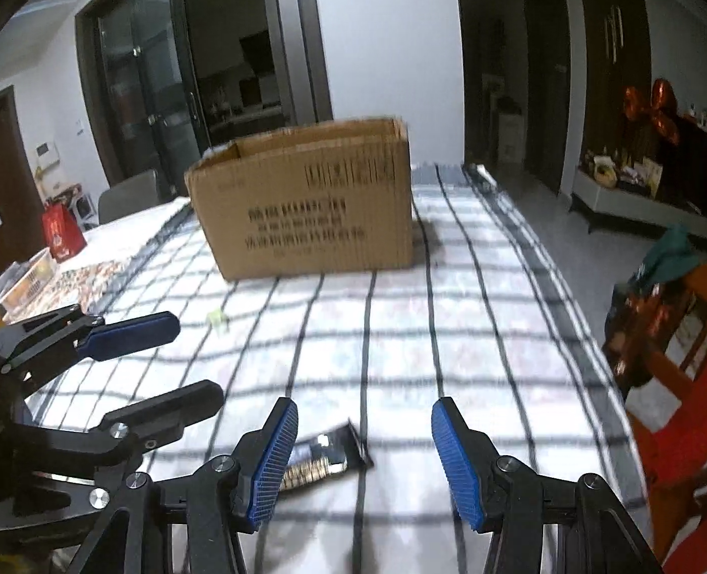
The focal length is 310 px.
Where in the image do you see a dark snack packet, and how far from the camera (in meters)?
(325, 459), 0.175 meters

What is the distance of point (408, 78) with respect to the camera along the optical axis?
110.9 cm

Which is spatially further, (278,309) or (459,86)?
(459,86)

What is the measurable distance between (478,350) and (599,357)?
0.119 m

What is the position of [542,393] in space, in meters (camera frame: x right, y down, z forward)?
(0.146, 0.079, 0.198)

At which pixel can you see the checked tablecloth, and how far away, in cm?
(461, 336), 25.7 cm

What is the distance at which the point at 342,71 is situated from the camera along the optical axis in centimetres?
112.3

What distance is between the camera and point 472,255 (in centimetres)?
35.1

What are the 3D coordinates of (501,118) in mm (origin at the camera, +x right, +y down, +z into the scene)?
(1512, -1818, 2659)

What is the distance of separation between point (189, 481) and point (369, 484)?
13.7 cm

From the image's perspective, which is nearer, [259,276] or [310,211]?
[310,211]

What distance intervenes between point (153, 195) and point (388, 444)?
96.8 centimetres

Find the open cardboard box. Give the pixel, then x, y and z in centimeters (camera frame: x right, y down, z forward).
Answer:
(310, 210), at (-4.2, -7.6, 29.8)

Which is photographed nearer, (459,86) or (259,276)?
(259,276)

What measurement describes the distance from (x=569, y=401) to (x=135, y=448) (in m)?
0.268

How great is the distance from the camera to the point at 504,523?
0.160 ft

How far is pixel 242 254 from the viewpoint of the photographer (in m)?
0.339

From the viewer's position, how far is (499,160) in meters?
2.948

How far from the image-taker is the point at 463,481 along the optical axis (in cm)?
7.2

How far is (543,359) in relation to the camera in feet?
0.728
